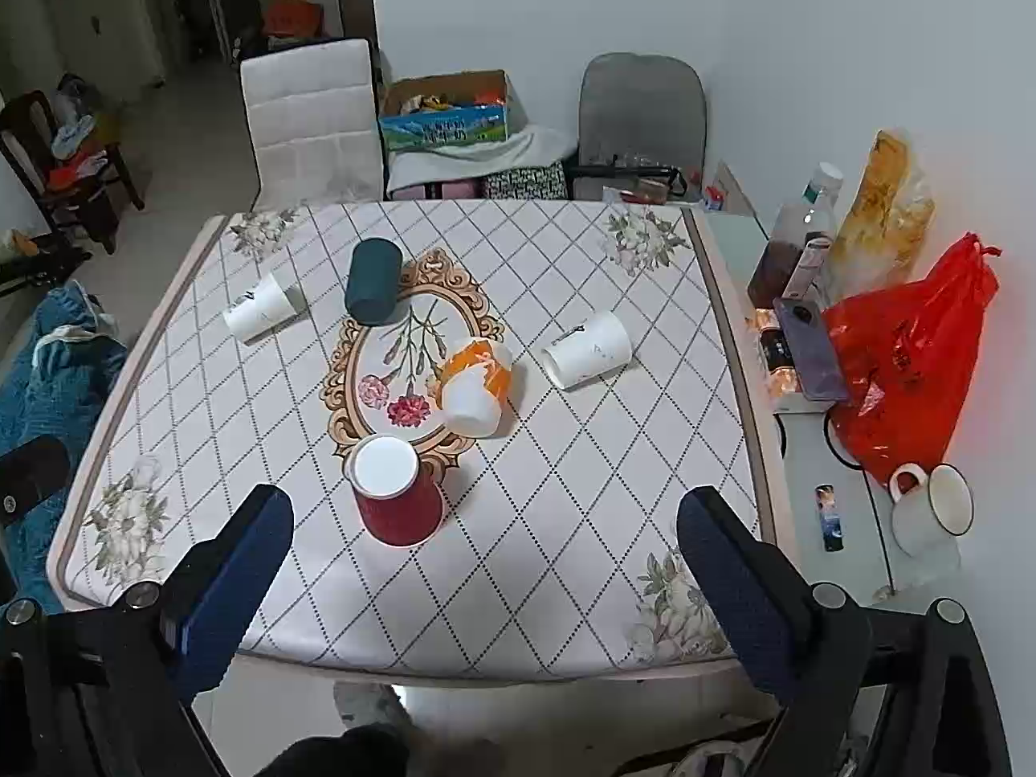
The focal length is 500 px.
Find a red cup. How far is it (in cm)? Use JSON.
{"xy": [397, 489], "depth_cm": 39.3}
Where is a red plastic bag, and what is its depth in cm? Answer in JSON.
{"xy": [903, 368], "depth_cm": 42.9}
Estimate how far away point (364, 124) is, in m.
1.160
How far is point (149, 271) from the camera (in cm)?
187.3
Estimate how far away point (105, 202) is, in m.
2.041
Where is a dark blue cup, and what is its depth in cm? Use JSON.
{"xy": [373, 280], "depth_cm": 62.8}
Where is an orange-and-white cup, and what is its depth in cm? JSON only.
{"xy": [475, 387], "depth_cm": 50.0}
